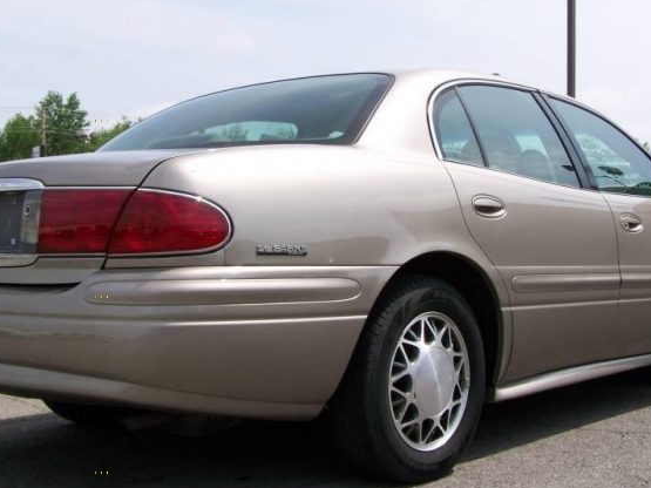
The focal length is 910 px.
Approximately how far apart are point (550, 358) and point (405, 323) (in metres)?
0.94

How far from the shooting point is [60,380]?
2.51m

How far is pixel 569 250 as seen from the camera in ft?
12.1

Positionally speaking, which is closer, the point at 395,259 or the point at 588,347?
the point at 395,259

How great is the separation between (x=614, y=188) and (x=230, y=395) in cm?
238

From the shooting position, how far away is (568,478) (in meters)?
3.13

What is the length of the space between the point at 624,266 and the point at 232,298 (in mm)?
2145

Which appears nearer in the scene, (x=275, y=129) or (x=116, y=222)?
(x=116, y=222)

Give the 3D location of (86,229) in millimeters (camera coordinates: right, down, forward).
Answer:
(-676, -42, 2585)

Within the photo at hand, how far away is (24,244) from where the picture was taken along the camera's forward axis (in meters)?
2.68

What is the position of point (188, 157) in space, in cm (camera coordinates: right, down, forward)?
(-40, -25, 264)

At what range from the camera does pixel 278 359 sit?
8.66 feet

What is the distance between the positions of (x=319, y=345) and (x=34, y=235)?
2.92 ft

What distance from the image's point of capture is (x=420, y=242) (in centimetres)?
300

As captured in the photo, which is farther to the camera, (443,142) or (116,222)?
(443,142)

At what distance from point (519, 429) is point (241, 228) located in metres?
1.89

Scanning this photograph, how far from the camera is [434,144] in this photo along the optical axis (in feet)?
10.8

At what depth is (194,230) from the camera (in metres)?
2.52

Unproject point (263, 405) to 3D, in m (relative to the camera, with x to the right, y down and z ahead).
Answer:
(-0.18, 0.47, 2.67)

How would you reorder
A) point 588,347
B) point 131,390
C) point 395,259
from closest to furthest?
point 131,390
point 395,259
point 588,347

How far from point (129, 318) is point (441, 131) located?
1474 mm

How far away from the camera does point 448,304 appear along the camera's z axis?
313cm

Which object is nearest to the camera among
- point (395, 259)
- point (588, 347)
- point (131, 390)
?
point (131, 390)
